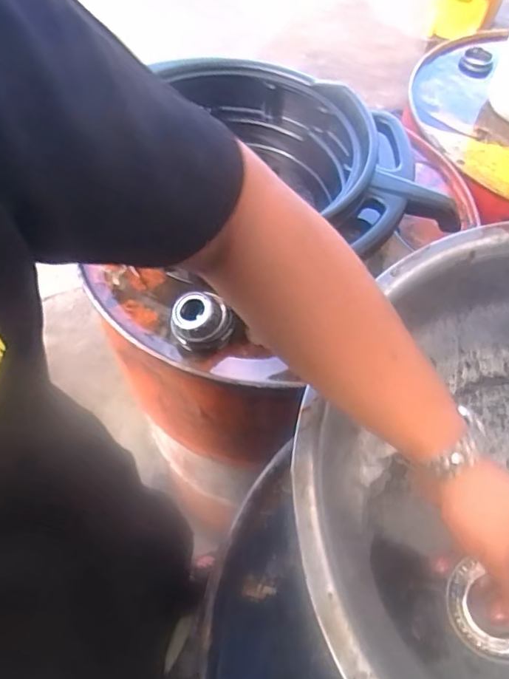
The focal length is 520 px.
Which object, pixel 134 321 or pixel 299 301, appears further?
pixel 134 321

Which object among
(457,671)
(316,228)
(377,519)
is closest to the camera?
(316,228)

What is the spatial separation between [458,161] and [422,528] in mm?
597

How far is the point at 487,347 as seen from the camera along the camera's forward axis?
59.4cm

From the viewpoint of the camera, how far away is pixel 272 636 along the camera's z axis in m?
0.487

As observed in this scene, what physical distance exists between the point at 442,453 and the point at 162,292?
441 millimetres

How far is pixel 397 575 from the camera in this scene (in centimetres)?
51.1

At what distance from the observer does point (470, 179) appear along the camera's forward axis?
2.604 ft

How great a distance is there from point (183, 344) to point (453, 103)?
683mm

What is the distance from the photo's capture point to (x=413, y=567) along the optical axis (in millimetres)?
513

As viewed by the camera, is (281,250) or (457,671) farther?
(457,671)

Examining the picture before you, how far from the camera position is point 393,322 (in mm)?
349

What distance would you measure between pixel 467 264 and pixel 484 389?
16.4cm

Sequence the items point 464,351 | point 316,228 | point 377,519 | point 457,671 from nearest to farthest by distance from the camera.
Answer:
point 316,228 → point 457,671 → point 377,519 → point 464,351

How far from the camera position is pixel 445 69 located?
96.4cm

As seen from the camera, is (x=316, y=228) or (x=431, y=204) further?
(x=431, y=204)

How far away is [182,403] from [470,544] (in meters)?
0.447

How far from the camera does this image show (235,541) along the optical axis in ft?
1.709

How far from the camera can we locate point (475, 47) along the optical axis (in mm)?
965

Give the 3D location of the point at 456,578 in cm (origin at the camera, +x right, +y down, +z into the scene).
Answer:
(15.5, 18.0, 39.2)

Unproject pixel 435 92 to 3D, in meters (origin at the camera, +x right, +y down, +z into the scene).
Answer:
(0.340, -0.462, 0.941)

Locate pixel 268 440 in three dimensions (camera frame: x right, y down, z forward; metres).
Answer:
(0.023, 0.145, 0.758)

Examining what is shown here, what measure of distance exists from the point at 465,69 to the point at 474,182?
305mm
